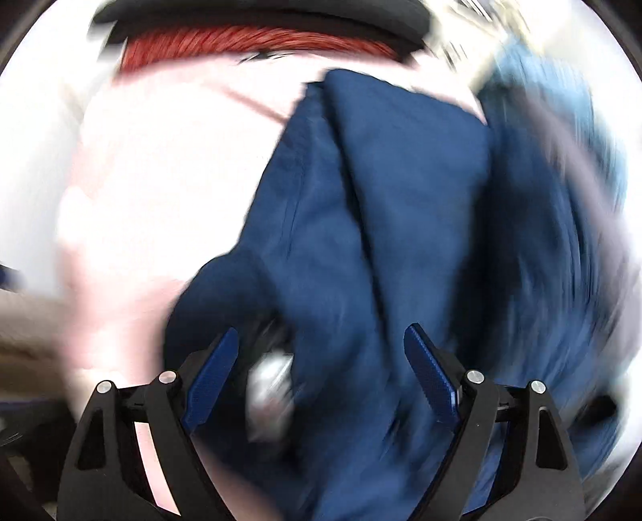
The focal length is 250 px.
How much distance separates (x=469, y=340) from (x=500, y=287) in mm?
50

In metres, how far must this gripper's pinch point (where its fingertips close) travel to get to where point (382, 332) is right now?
0.068

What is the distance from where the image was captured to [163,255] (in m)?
0.183

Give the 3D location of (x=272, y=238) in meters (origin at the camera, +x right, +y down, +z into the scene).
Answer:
(-0.036, -0.019, 0.181)

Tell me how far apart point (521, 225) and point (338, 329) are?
161 mm

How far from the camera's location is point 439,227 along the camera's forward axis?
0.190 metres

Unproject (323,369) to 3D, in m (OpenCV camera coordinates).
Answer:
(0.001, 0.074, 0.163)

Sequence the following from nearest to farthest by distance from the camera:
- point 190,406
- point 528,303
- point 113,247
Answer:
point 190,406
point 528,303
point 113,247

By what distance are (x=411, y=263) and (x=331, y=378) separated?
0.103 meters

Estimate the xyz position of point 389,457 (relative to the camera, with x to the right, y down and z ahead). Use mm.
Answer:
(56, 158, 151)

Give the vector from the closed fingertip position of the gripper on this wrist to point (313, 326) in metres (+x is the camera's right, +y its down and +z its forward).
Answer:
(-0.006, 0.006, 0.036)

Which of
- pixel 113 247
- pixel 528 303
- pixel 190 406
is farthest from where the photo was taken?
pixel 113 247

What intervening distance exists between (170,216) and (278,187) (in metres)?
0.104

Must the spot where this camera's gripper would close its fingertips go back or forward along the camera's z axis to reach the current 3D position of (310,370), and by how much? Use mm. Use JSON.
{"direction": "forward", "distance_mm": 33}

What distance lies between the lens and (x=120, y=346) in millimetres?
152

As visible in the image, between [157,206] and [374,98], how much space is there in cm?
23.5

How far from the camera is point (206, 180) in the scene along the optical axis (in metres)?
0.210

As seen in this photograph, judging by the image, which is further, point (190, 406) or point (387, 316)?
point (387, 316)

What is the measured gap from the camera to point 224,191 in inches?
8.25

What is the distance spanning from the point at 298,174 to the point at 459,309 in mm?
176

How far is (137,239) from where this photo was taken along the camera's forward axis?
18.1 centimetres

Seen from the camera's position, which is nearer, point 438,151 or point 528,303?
point 528,303

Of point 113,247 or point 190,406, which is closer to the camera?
point 190,406

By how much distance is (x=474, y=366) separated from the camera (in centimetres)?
14.2

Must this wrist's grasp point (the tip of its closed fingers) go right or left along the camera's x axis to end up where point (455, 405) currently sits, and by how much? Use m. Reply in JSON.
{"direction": "right", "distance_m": 0.042}

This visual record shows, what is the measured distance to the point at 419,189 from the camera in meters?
0.193

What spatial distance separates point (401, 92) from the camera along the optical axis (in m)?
0.216
